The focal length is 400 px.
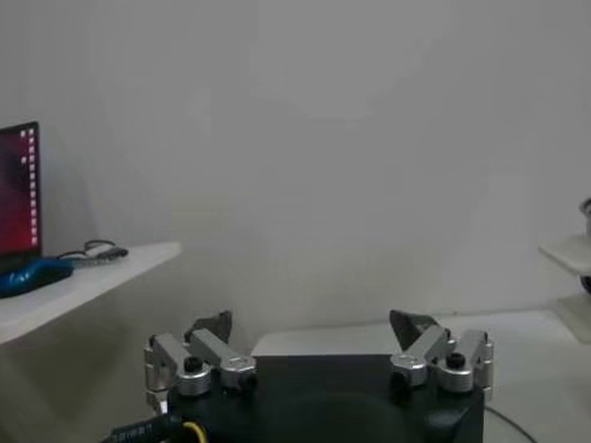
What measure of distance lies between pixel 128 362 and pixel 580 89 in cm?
96.9

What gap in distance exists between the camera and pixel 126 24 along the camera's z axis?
0.735 m

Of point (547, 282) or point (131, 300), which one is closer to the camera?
point (547, 282)

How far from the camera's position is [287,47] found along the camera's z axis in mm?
679

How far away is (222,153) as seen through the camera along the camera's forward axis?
732mm

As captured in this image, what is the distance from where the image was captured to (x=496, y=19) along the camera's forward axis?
607 mm

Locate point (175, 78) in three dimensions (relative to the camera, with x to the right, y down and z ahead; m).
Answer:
(-0.224, -0.264, 0.730)

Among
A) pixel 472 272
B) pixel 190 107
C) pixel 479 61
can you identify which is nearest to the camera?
pixel 479 61

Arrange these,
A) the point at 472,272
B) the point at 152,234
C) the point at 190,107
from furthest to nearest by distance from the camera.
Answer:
the point at 152,234 > the point at 190,107 > the point at 472,272

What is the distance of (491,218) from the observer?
65.4cm

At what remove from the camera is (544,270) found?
2.136 ft

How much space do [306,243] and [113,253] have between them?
323mm

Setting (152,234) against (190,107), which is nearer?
(190,107)

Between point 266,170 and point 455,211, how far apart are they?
0.334 meters

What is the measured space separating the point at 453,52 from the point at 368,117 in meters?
0.161

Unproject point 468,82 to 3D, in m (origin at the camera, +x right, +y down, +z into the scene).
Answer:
(0.275, -0.220, 0.628)

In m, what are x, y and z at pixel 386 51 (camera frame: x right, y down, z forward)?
(0.149, -0.277, 0.646)

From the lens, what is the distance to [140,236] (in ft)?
2.609

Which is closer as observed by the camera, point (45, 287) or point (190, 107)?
point (45, 287)

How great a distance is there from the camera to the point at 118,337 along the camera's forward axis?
836mm

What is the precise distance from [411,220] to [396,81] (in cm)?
23.3

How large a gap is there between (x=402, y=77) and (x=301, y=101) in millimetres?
171

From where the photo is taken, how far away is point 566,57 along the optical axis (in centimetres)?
59.5
